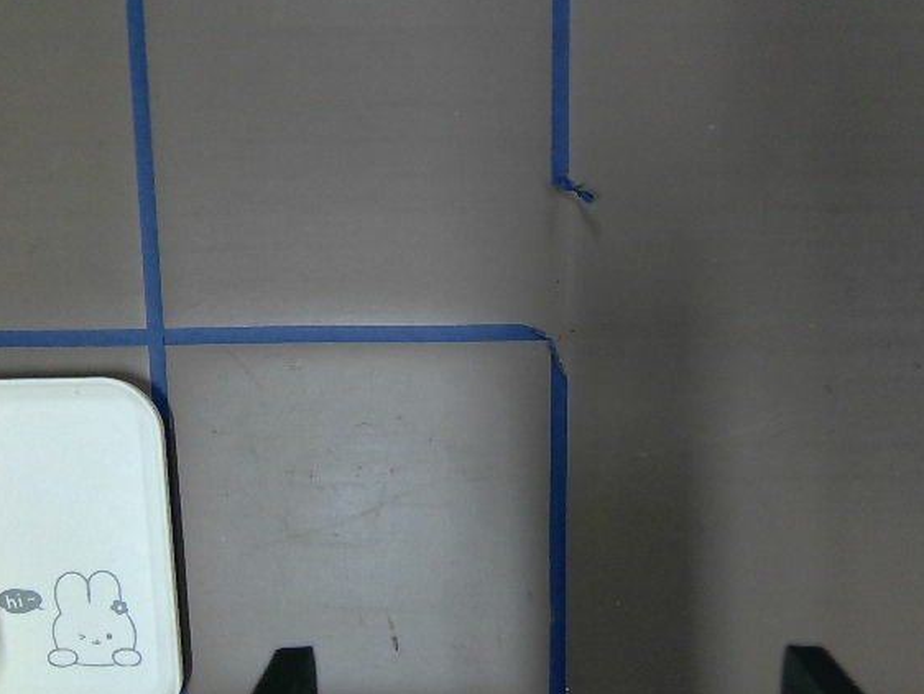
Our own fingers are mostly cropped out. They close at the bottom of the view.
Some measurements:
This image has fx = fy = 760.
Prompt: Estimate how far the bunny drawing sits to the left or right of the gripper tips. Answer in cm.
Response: Approximately 26.9 cm to the left.

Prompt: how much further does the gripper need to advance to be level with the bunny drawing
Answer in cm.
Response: 30.4 cm.

